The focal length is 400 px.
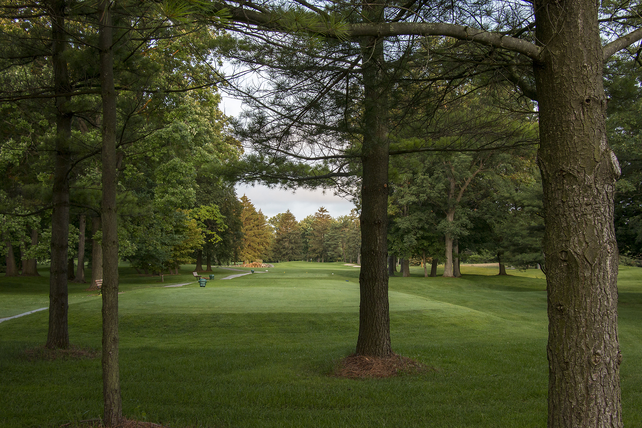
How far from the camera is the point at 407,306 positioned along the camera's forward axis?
14.8m

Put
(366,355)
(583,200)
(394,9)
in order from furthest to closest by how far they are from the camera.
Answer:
(366,355), (394,9), (583,200)

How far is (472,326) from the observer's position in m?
11.9

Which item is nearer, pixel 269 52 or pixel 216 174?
pixel 269 52

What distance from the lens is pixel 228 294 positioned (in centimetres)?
1833

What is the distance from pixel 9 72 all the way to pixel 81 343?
20.7 ft

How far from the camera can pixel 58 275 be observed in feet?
23.7

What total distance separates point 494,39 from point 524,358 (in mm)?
6241

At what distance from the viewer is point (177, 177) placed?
53.1ft

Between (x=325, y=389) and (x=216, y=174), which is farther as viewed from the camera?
(x=216, y=174)

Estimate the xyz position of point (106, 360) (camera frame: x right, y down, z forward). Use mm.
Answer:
(-1966, 1341, 3627)

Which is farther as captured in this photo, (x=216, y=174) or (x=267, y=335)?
(x=267, y=335)

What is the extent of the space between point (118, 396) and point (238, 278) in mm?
26355

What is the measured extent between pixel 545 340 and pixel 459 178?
1905cm

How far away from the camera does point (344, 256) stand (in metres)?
77.7

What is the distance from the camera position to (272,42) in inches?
134

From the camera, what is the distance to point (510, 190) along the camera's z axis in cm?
2503

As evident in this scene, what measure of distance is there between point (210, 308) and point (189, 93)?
8.89 m

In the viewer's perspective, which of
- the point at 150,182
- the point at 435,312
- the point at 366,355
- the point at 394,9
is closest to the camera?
the point at 394,9

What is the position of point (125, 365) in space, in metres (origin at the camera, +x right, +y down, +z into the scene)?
(-3.16, 2.45, 6.40)

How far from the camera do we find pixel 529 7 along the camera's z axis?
146 inches

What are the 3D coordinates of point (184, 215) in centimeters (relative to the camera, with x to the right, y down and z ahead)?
(-751, 10, 2186)

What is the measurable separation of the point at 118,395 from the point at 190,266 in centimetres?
4961
